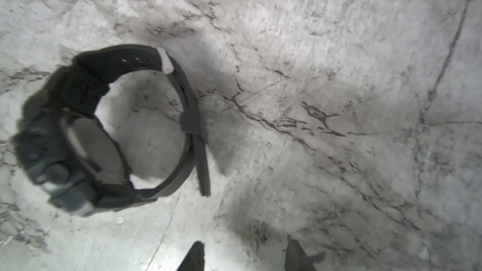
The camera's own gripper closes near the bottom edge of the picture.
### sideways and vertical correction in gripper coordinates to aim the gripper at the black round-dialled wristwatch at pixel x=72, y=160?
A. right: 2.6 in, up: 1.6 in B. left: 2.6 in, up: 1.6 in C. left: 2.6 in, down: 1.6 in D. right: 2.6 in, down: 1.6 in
B

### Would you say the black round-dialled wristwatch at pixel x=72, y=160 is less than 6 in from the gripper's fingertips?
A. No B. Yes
B

